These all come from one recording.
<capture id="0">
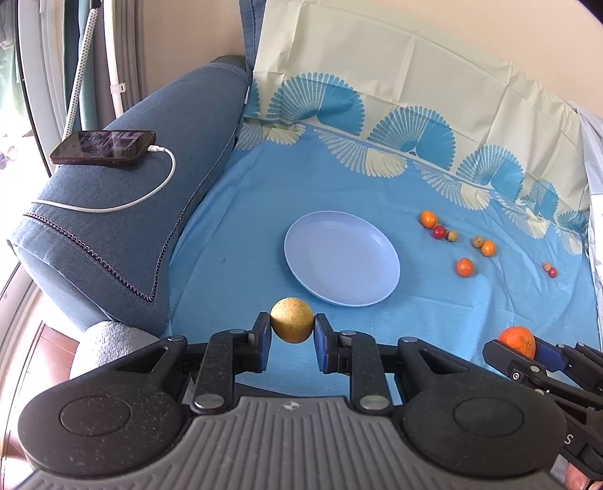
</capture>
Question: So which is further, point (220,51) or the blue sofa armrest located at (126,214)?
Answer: Point (220,51)

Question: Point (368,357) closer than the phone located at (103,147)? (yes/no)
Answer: Yes

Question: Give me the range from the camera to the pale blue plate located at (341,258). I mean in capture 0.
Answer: Around 0.463m

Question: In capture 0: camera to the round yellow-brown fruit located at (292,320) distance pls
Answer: Around 0.132m

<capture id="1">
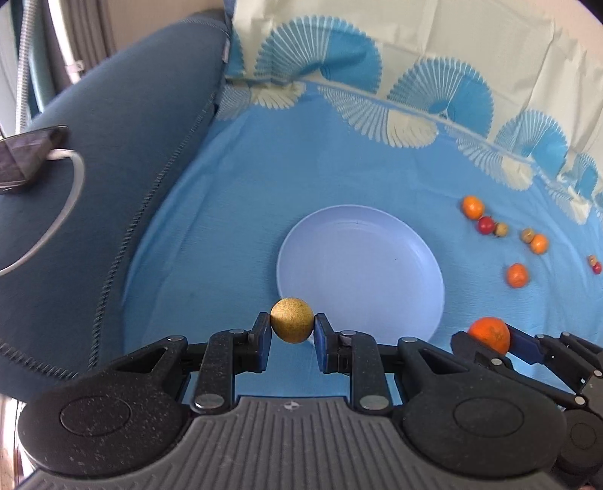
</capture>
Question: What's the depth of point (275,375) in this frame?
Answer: Around 0.254m

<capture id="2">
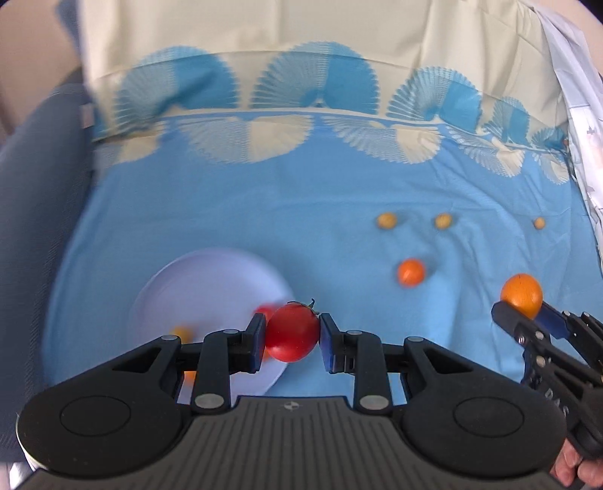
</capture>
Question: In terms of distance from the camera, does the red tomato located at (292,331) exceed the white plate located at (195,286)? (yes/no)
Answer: No

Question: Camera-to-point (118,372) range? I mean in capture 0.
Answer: Around 0.063m

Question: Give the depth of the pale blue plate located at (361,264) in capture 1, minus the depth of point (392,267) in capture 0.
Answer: -0.129m

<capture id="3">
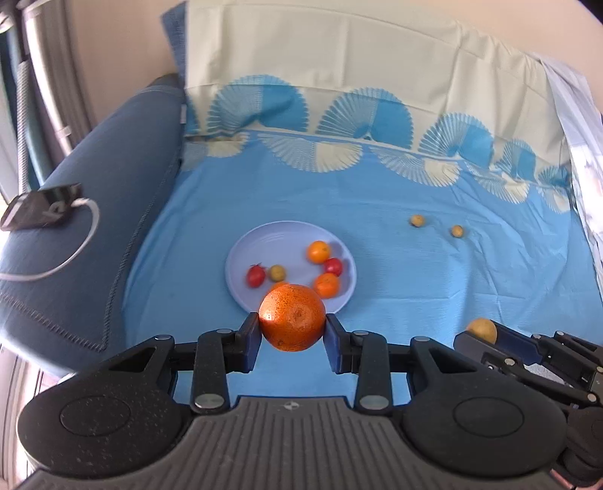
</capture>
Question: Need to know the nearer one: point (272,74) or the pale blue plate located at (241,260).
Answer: The pale blue plate located at (241,260)

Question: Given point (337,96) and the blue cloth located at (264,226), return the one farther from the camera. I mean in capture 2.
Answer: Point (337,96)

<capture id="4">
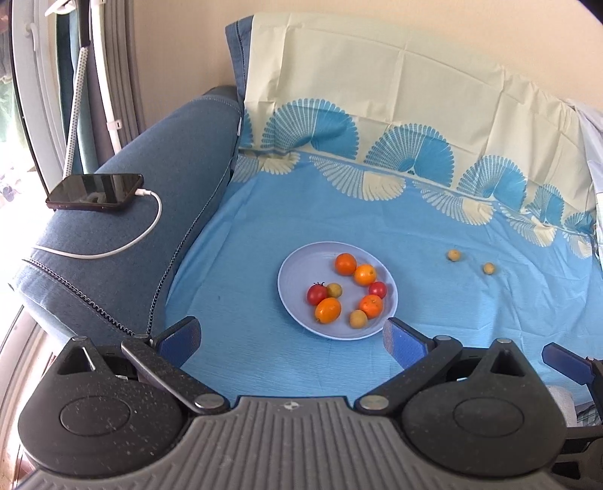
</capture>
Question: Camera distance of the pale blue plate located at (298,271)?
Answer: Around 0.463m

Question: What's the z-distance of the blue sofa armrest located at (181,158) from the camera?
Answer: Around 0.453m

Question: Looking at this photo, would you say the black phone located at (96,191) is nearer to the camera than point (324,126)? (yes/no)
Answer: Yes

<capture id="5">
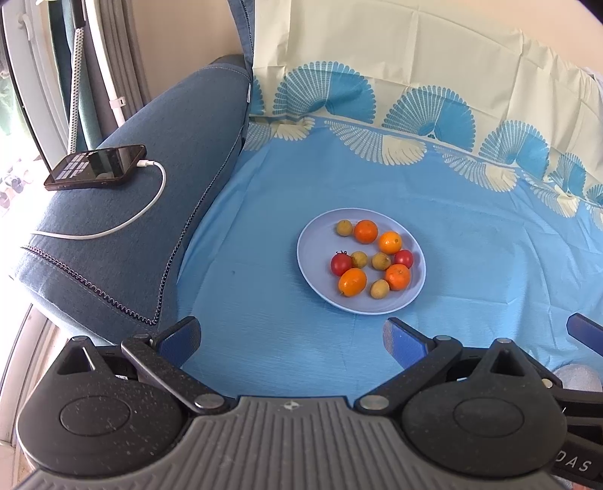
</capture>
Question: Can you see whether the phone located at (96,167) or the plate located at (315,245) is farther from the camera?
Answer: The plate

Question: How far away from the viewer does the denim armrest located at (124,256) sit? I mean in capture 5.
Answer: Around 0.267m

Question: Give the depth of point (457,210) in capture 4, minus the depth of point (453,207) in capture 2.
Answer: 0.219m

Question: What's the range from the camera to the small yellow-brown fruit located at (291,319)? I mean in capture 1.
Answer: Around 0.132m

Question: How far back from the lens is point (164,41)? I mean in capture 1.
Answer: Around 0.332m

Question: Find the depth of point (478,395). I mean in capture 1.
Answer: Around 0.054m

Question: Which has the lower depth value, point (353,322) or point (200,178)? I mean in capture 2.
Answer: Point (353,322)

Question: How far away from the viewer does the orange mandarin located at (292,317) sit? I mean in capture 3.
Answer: Around 0.127m

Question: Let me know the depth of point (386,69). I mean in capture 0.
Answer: Around 0.582m

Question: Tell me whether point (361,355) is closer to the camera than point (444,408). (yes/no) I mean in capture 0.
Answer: No

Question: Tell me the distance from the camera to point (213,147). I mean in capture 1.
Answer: Around 0.384m

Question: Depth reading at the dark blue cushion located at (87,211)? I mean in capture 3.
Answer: Around 0.296m

